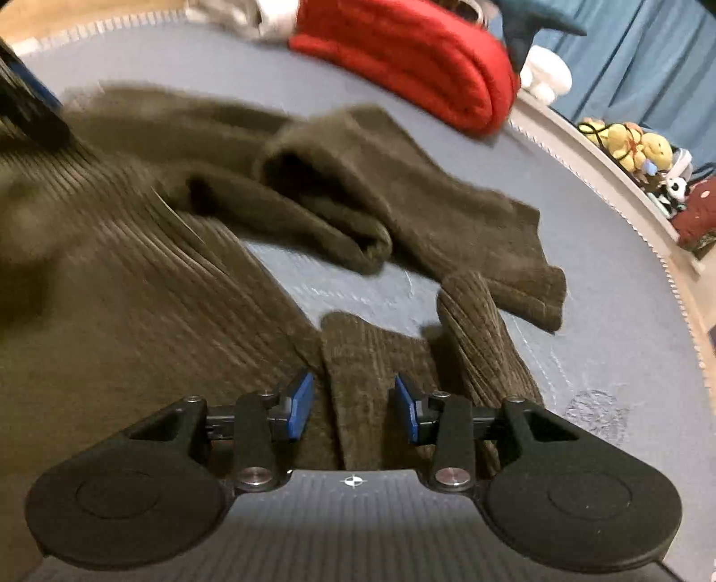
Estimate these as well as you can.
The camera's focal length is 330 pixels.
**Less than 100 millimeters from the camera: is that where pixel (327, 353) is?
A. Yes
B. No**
B. No

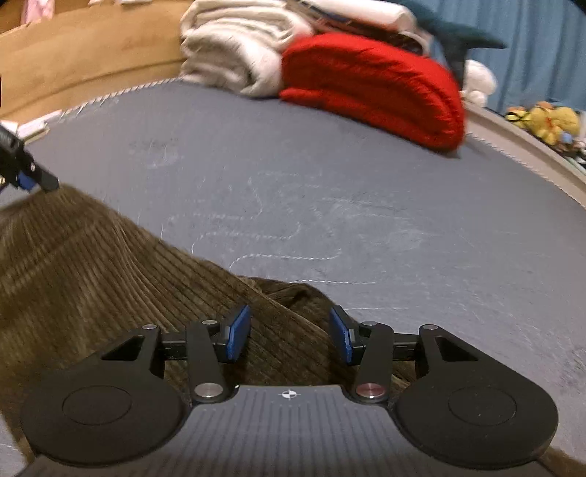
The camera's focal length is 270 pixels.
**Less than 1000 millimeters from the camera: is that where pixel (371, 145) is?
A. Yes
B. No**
A. Yes

